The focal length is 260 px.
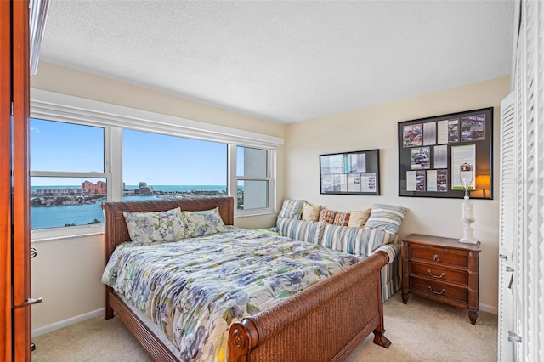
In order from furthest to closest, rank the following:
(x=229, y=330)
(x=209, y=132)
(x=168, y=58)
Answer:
(x=209, y=132) > (x=168, y=58) > (x=229, y=330)

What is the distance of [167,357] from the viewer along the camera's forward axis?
5.32 ft

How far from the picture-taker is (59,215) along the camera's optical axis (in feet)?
8.38

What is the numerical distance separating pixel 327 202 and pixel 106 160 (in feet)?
10.1

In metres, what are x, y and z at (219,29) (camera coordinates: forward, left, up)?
(1.86, 0.38, 1.11)

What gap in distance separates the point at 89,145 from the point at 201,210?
1445 millimetres

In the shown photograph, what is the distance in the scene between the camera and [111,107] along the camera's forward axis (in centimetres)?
273

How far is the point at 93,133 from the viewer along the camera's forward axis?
9.09ft

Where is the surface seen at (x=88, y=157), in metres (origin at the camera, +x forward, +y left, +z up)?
(2.74, 1.96, 0.25)

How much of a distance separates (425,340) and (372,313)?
60 centimetres

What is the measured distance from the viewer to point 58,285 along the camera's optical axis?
2.45m

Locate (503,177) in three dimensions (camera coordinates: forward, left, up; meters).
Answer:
(1.72, -1.56, 0.03)

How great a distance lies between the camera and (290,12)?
1680mm

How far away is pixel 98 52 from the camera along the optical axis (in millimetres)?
2207

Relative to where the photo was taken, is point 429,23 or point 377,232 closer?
point 429,23

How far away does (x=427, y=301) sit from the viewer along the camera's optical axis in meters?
2.92

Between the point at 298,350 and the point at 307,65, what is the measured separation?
7.45 ft

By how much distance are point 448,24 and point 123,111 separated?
3.07 meters

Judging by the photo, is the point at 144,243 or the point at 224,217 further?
the point at 224,217

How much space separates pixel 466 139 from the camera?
2857 mm

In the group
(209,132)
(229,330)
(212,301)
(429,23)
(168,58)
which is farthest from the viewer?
(209,132)

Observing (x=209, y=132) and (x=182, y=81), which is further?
(x=209, y=132)

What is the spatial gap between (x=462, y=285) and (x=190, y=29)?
3.35m
